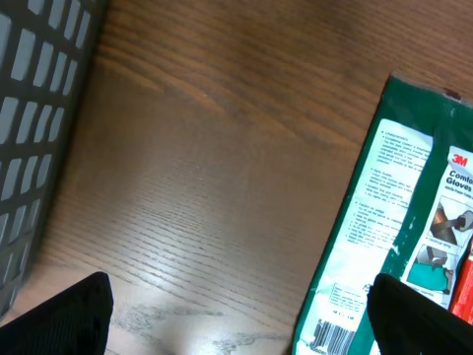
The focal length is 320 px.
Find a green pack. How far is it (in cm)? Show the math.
Position in the image: (436, 152)
Edges: (339, 211), (461, 258)
Span in the image = √((461 − 339)² + (258 − 211)²) = 131 px
Actual span ≈ 12.2 cm
Depth = focal length × actual span / span in the image = 320 × 12.2 / 131 = 29.8 cm
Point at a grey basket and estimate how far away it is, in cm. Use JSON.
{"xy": [6, 48], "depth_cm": 15.2}
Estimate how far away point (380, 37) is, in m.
0.291
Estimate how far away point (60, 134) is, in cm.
25.3
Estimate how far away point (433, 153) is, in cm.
29.0
